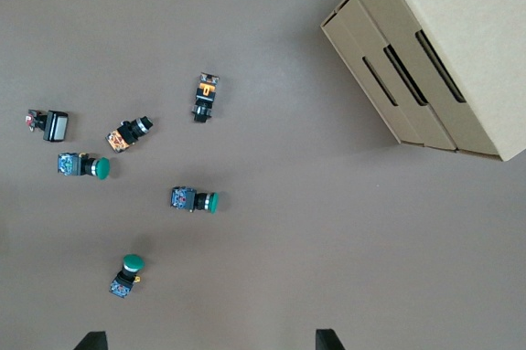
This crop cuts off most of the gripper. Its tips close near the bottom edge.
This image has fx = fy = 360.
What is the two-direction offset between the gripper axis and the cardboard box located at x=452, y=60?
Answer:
right by 22.7 centimetres, up by 18.2 centimetres
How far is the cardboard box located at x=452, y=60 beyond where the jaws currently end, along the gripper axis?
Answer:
20.3 centimetres
